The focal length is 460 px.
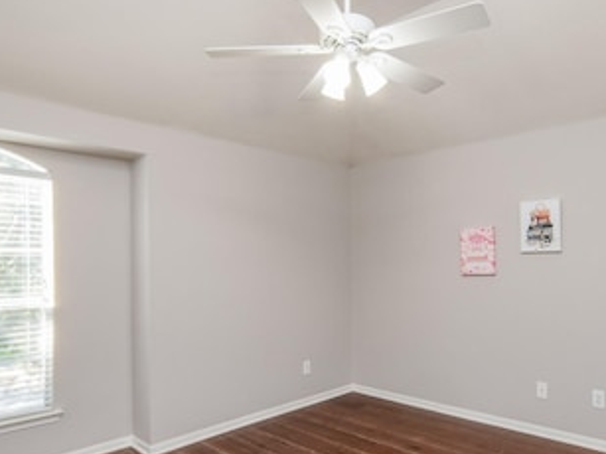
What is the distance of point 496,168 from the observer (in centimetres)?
386

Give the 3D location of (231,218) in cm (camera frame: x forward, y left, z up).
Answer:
(402, 58, 4)

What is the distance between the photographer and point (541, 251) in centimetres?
350

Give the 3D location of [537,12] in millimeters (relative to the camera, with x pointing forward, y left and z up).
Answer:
(2694, -1346, 1187)

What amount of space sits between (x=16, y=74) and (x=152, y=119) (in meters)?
0.88

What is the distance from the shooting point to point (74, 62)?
2.90 m

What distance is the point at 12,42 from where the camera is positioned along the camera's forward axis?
2.67m

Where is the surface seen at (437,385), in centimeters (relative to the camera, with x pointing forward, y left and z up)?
(408, -127, -150)

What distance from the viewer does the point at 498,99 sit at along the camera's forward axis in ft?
11.3

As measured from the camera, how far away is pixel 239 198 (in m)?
4.09

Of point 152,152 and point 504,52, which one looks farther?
point 152,152

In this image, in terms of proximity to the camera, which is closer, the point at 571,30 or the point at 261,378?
the point at 571,30

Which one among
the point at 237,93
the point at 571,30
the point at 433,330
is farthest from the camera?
the point at 433,330

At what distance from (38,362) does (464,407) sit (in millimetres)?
3393

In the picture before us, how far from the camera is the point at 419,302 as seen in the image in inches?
170

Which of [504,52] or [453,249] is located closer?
[504,52]

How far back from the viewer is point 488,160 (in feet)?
12.9

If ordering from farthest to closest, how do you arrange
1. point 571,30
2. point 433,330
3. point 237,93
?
point 433,330 → point 237,93 → point 571,30

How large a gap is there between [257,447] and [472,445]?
1.64m

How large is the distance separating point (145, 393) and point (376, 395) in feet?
7.64

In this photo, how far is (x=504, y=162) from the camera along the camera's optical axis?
381 cm

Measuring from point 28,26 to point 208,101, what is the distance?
1177 mm

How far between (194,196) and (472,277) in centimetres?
245
